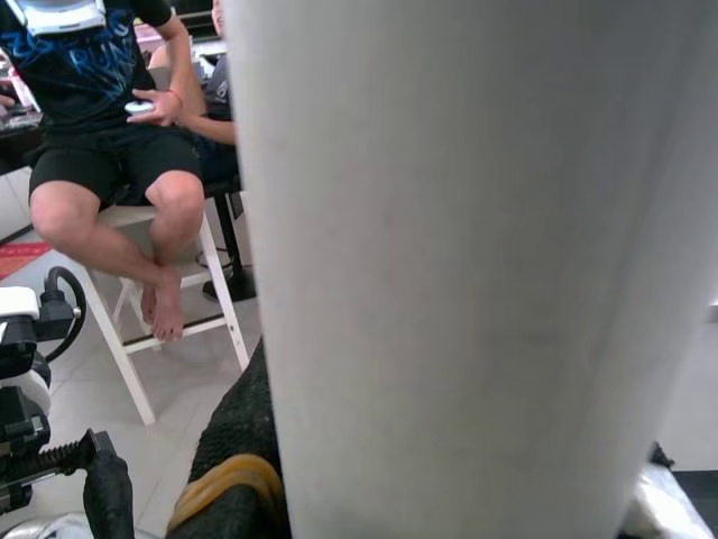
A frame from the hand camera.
Can you tell me which is farther away, the point at 515,428 or the seated person near 107,125? Tell me briefly.

The seated person near 107,125 is further away.

What's the range from the camera to the point at 481,107? Tell me briefly.

I'd say 0.047 m.

How far does the point at 318,349 lie from the point of view of this shot? Tell me briefly.

About 0.060 m from the camera.

Is the separation between the point at 401,513 and the camera under 0.091 m? Reply YES or NO.

YES.

the point at 554,293 further than 0.041 m from cam
Reply YES or NO.

YES.

How far away from the viewer does the point at 283,337 sit? Tell me briefly.

Looks like 0.064 m.

i need the depth for the point at 375,279
Tell me briefly.

Somewhere near 0.055 m.

